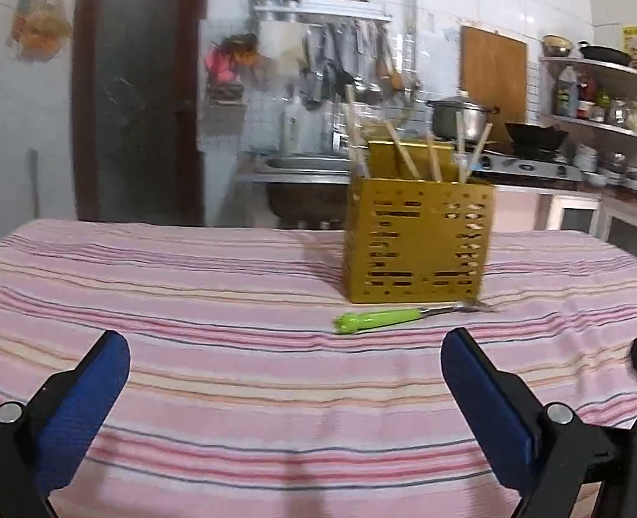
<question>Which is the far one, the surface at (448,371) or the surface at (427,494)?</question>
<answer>the surface at (427,494)</answer>
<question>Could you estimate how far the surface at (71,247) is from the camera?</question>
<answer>43.9 centimeters</answer>
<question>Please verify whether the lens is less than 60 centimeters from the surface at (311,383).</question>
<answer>yep</answer>
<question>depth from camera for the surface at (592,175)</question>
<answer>152.6 centimeters</answer>
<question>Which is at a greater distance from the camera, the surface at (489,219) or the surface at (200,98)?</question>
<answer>the surface at (200,98)</answer>
